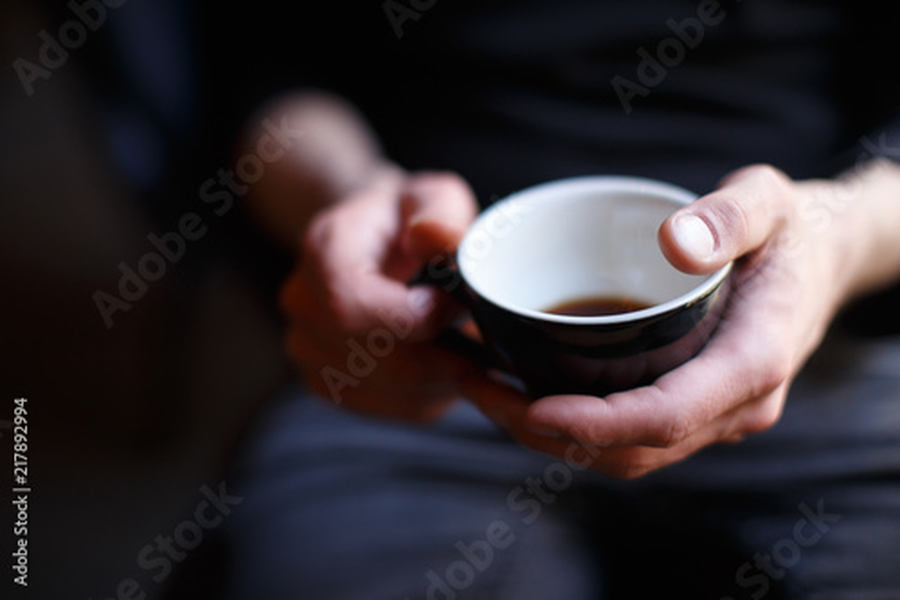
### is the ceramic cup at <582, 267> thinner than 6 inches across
yep

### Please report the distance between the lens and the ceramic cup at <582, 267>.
16.5 inches

